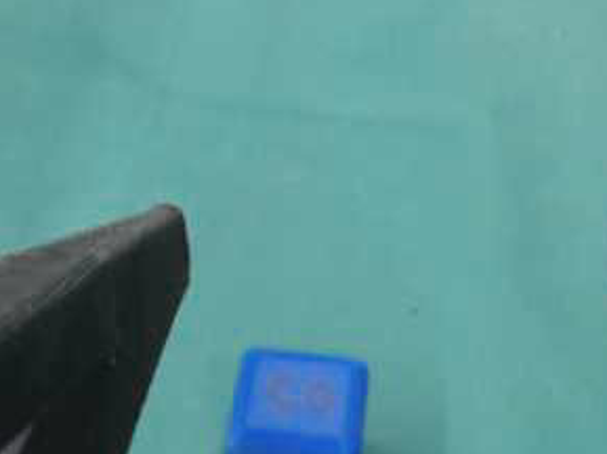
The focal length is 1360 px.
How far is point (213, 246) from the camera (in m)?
0.509
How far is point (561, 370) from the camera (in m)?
0.491
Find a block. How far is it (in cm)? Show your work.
Pixel: (297, 438)
Edges: (227, 431), (363, 444)
Apparent span = √((363 − 227)² + (444 − 431)²) = 137 px
True span ≈ 4.0 cm
Depth = focal length × true span / apparent span = 1360 × 4.0 / 137 = 39.7 cm
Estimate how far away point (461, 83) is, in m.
0.604
